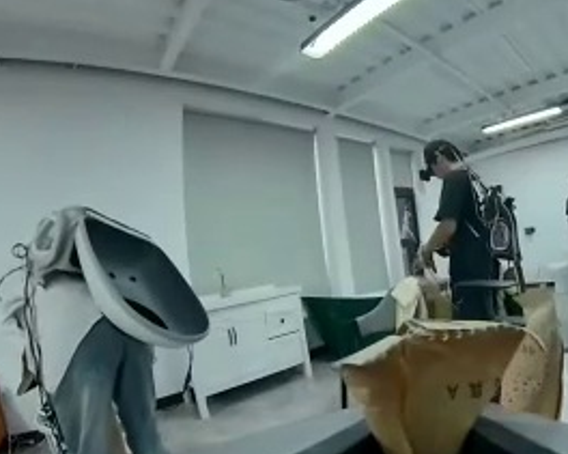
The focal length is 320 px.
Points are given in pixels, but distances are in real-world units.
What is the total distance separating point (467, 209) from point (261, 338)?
6.022 ft

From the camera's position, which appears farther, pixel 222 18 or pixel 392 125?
pixel 392 125

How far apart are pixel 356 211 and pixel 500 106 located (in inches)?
89.98

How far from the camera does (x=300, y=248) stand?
3.472 metres

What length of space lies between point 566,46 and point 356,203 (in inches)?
116.31

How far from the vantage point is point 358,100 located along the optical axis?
330.4 centimetres

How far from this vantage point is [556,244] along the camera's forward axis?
3.505 meters

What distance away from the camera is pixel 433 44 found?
7.956ft

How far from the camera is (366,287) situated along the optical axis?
3.855 metres

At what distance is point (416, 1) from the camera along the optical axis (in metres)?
2.030

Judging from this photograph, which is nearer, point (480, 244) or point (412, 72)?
point (480, 244)

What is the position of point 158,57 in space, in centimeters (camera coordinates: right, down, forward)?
(-110.2, -134.8, 267.8)

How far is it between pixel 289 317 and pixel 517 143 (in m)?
3.880

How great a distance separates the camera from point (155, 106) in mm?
2823

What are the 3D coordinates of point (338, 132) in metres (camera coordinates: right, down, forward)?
(0.604, -1.136, 3.847)

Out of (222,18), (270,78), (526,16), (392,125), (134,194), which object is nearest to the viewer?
(526,16)

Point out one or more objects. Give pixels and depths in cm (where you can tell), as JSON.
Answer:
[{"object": "brown paper-wrapped toothbrush", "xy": [446, 399]}, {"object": "white cabinet", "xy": [250, 336], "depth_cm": 250.4}]

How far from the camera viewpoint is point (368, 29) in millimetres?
2431
